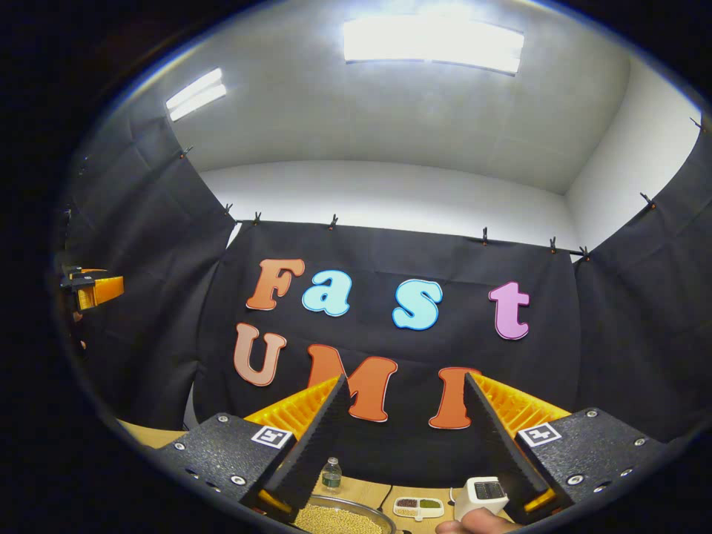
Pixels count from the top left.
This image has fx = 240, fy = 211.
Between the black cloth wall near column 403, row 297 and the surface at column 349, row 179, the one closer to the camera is the black cloth wall near column 403, row 297.
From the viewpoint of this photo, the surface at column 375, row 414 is 2 ft away.
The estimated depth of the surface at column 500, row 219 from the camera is 5 ft.
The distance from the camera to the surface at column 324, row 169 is 7 ft.
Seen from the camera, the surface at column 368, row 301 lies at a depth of 3 ft.
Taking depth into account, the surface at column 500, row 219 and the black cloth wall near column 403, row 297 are 4 ft apart.
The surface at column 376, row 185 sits 7 ft from the camera.
